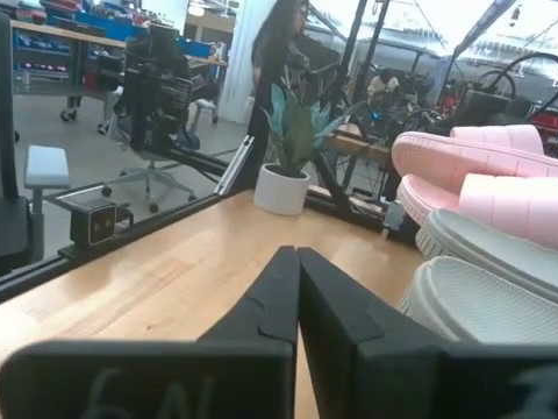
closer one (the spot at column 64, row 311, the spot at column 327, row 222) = spot at column 64, row 311
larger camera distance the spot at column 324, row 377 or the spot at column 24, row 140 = spot at column 24, row 140
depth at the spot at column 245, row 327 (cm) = 6.2
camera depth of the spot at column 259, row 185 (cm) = 73.3
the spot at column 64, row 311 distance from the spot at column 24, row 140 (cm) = 387.7
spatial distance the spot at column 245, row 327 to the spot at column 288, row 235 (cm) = 58.2
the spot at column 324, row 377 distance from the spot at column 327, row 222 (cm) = 67.0
